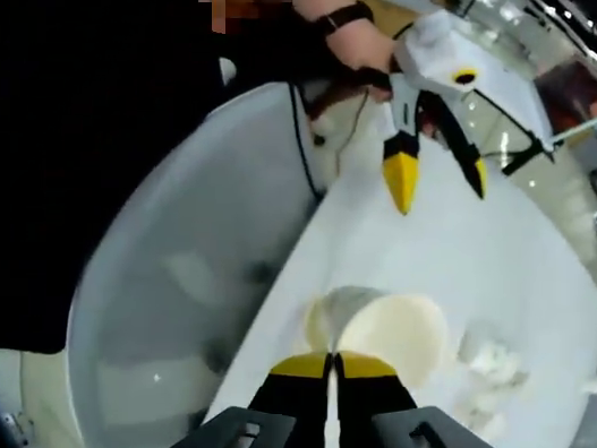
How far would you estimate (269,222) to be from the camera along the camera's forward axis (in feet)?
0.958

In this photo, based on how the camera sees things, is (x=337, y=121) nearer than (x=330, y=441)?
No

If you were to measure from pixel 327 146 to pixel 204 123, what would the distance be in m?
1.114

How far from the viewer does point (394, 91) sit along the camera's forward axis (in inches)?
7.30

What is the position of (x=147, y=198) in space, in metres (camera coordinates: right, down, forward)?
(-0.121, -0.023, 0.165)

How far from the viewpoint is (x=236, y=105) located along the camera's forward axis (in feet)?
0.629

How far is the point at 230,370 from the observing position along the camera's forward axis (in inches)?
9.59

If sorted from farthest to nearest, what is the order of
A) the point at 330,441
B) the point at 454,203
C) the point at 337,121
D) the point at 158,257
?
the point at 337,121 > the point at 454,203 > the point at 330,441 > the point at 158,257

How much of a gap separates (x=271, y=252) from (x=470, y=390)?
0.381 m

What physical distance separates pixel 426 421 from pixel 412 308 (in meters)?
0.081

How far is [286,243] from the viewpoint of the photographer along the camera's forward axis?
0.326m

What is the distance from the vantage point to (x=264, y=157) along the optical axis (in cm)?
24.0

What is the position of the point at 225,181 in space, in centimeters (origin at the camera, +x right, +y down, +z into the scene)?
(-6.9, -4.1, 21.9)

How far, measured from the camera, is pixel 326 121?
3.873ft

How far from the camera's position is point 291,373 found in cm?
8.2

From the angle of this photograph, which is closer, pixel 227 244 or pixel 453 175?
pixel 227 244

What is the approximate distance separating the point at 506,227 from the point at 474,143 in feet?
0.914

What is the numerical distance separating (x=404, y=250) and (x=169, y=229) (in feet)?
0.967

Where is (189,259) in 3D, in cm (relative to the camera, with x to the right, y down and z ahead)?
(-10.9, 3.3, 22.0)

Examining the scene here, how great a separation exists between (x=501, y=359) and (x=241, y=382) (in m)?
0.352

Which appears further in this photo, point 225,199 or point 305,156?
point 305,156

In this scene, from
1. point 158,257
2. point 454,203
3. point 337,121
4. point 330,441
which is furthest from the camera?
point 337,121

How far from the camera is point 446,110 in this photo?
21.0 centimetres
